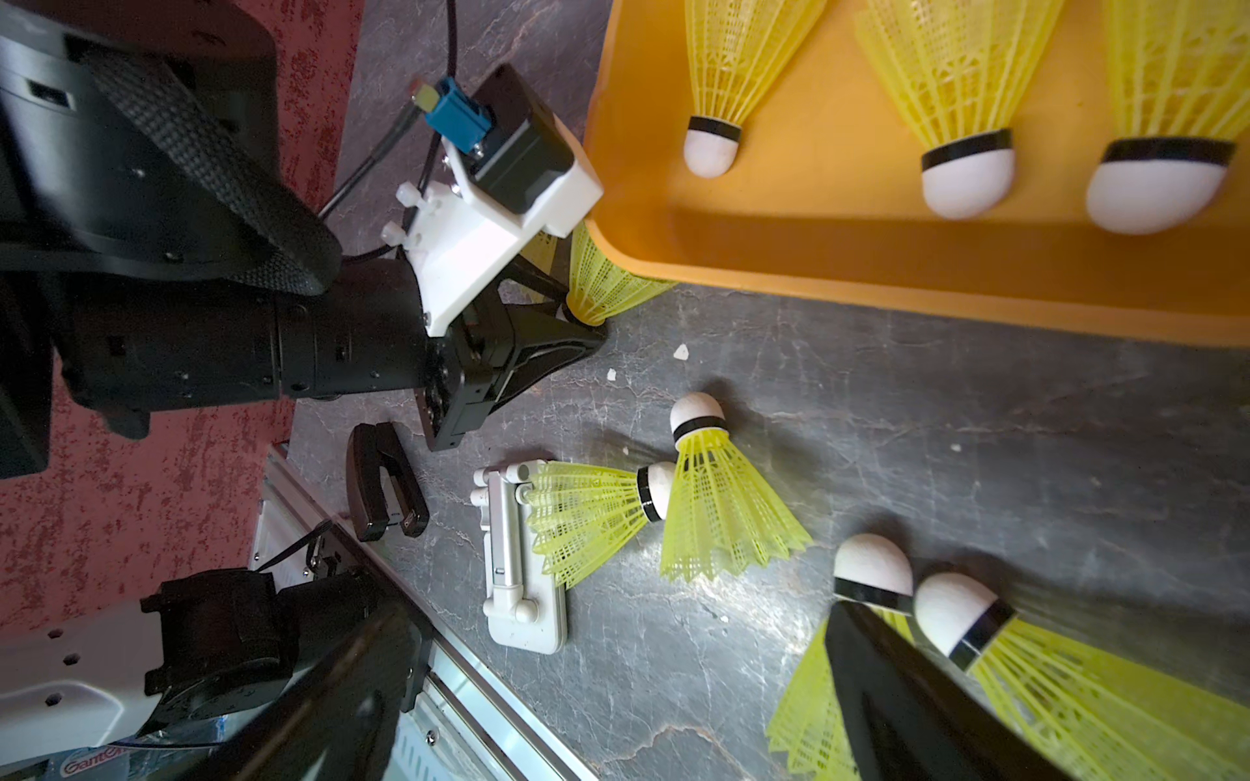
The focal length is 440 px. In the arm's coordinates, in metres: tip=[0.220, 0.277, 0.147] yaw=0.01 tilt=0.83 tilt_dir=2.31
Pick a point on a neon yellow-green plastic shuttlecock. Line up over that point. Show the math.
Neon yellow-green plastic shuttlecock: pixel (592, 506)
Spot straight below the gripper: (772, 543)
Gap right in the picture ≈ -0.086 m
Gap up in the picture ≈ 0.008 m
Picture right, in the arm's axes = (cos(yaw), sin(yaw)) = (cos(0.01), sin(0.01)) = (1.000, 0.010)
Picture up, in the arm's axes = (-sin(yaw), cos(yaw)) = (-0.010, 1.000)
Move = gap right × picture right + gap up × picture up = -0.086 × (1.000, 0.010) + 0.008 × (-0.010, 1.000) = (-0.086, 0.007) m
New position = tip + move = (0.220, 0.277) + (-0.086, 0.007) = (0.134, 0.284) m
Distance to move = √((-0.086)² + 0.007²) = 0.086 m
Lined up already (within 0.02 m)? 0.086 ≥ 0.02, so no
